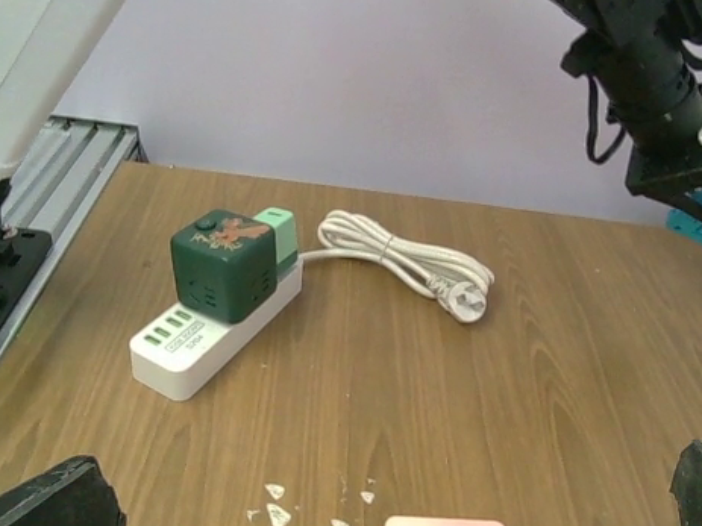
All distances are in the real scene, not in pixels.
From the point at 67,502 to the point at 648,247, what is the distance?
0.69m

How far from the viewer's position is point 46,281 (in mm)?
495

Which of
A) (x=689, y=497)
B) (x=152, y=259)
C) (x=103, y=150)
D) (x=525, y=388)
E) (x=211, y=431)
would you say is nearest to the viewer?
(x=689, y=497)

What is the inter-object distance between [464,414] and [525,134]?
388mm

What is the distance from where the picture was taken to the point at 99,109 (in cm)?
69.5

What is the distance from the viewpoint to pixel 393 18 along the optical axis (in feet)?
2.02

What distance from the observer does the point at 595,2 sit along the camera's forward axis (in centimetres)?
35.3

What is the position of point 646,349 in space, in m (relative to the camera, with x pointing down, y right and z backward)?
(0.079, 0.271, -0.521)

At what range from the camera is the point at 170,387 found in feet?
1.34

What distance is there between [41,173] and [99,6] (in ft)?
1.19

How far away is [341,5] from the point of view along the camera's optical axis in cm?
61.1

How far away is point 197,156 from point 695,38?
1.751 feet

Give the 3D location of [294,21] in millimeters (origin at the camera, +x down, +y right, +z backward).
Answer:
(-248, -57, -624)

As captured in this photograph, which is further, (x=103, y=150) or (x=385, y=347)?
(x=103, y=150)

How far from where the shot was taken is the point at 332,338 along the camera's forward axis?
1.587 ft

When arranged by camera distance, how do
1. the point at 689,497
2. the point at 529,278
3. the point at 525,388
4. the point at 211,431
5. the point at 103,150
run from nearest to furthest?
the point at 689,497
the point at 211,431
the point at 525,388
the point at 529,278
the point at 103,150

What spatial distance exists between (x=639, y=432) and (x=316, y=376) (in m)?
0.26

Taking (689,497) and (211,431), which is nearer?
(689,497)

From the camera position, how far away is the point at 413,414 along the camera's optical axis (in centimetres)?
43.2

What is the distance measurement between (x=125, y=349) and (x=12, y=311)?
0.09 m

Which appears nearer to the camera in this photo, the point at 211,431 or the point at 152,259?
the point at 211,431

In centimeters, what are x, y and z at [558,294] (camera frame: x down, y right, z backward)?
(3.1, 20.4, -57.0)

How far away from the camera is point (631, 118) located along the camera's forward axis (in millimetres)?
428
